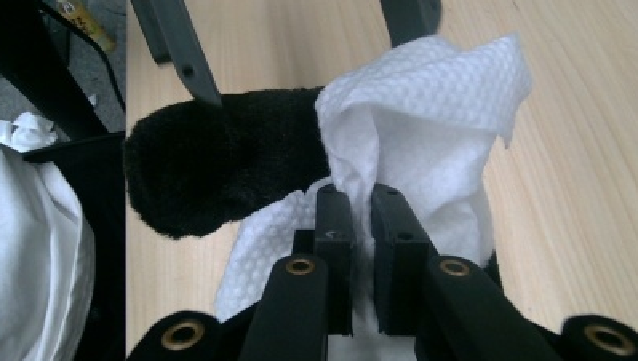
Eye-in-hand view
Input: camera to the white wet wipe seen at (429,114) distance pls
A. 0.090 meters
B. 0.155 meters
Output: A. 0.090 meters
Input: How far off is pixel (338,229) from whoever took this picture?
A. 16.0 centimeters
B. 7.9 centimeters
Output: B. 7.9 centimeters
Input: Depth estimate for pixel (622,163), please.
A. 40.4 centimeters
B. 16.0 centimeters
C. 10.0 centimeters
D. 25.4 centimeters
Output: D. 25.4 centimeters
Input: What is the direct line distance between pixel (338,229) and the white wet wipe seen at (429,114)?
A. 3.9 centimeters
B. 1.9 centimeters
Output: A. 3.9 centimeters
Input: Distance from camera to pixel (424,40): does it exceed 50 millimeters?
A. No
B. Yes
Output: B. Yes
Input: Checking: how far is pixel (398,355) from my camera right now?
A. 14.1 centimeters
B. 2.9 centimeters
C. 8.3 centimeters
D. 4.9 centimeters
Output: C. 8.3 centimeters
